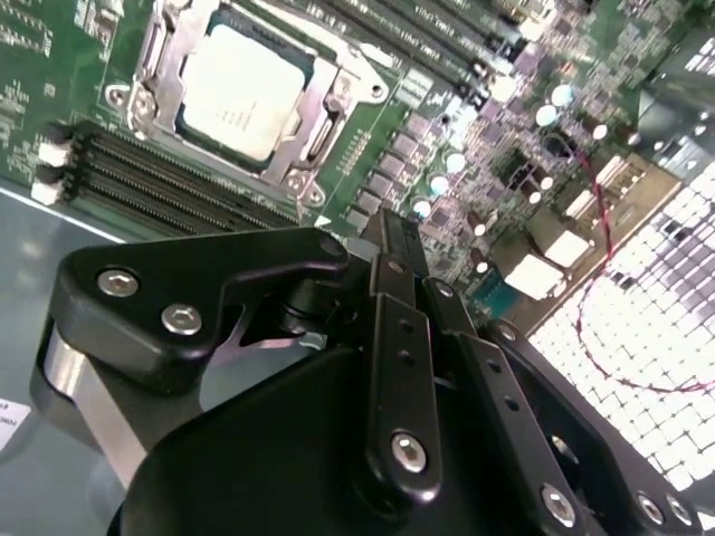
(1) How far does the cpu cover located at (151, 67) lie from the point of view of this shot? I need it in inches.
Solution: 6.8 in
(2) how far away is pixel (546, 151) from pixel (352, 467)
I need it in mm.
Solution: 180 mm
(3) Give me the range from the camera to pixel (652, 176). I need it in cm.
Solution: 18.2 cm
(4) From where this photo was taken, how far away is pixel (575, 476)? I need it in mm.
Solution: 88 mm
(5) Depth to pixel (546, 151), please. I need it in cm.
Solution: 19.9 cm
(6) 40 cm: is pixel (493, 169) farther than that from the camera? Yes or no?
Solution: no
